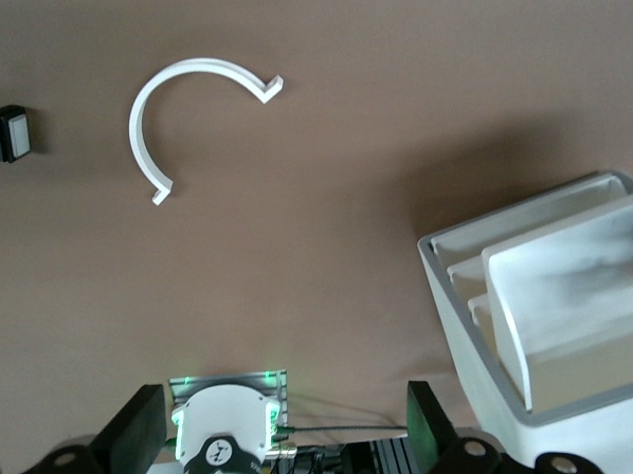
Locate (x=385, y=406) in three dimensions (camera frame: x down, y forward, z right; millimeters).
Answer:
(329, 793, 134)

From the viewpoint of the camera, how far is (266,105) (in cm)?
43.8

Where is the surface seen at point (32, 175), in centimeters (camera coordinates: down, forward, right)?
(-6.8, 44.6, -31.3)

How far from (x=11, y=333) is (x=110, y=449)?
0.590 meters

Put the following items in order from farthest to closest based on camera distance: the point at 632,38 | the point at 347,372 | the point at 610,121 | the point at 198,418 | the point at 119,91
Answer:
the point at 347,372, the point at 198,418, the point at 610,121, the point at 632,38, the point at 119,91

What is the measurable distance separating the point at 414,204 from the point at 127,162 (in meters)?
0.350

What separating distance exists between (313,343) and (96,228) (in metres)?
0.360

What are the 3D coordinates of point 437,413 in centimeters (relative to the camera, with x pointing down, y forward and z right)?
(5.3, 12.3, 3.7)

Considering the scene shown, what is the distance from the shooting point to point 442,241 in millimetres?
554

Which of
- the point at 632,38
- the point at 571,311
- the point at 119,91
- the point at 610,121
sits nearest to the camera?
the point at 571,311

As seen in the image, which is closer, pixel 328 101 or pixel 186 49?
pixel 186 49

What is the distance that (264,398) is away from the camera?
27.99 inches

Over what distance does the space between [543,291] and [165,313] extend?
18.74 inches

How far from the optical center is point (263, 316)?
24.16 inches

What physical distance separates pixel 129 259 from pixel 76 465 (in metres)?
0.462

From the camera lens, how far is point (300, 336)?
0.649m

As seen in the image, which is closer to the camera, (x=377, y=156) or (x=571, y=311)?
(x=571, y=311)

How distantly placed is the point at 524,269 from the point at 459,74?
23.3cm

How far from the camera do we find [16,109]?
0.401 metres

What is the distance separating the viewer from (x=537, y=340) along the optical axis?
0.393 metres

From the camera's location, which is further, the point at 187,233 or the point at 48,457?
the point at 187,233

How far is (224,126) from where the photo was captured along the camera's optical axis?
1.460 ft

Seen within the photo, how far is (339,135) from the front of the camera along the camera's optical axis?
46.9 centimetres
